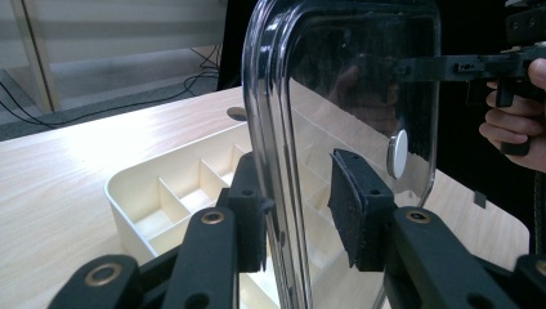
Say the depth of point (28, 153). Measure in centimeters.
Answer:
It's about 34.6 centimeters away.
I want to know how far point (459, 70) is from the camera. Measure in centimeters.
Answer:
That's 27.8 centimeters.
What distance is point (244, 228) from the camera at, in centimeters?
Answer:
Estimated at 7.7 centimeters.
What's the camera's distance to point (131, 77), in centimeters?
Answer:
I'd estimate 175.0 centimeters.
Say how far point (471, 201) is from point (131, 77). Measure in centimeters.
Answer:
Close to 185.2 centimeters.
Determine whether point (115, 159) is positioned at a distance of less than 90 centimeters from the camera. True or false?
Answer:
True
